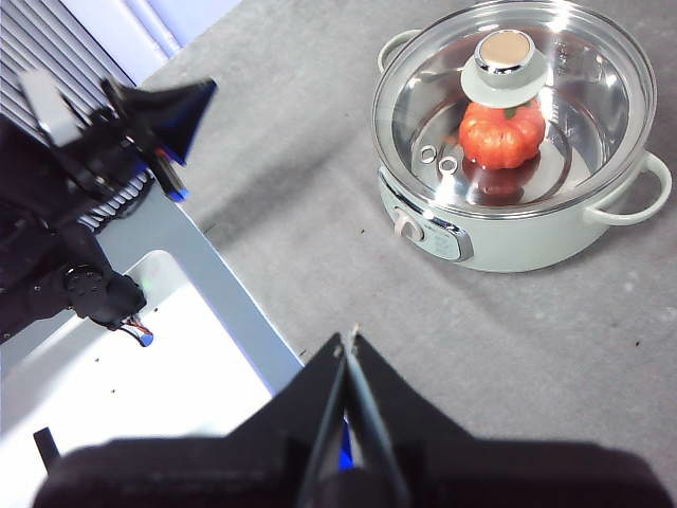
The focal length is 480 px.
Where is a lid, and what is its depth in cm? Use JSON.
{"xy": [569, 82], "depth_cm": 46.8}
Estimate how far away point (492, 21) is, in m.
0.460
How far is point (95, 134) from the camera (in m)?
0.393
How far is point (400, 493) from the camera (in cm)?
7.0
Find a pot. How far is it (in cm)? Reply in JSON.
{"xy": [525, 217], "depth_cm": 38.3}
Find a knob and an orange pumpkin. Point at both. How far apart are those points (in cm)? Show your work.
Knob: pixel (403, 219), depth ≈ 45.0 cm
Orange pumpkin: pixel (497, 138), depth ≈ 45.5 cm
Offset in the image plane ≈ 11.9 cm
Depth offset = 45.5 - 45.0 = 0.5 cm
Total distance = √(offset in the image plane² + depth offset²) = √(11.9² + 0.5²) = 11.9 cm
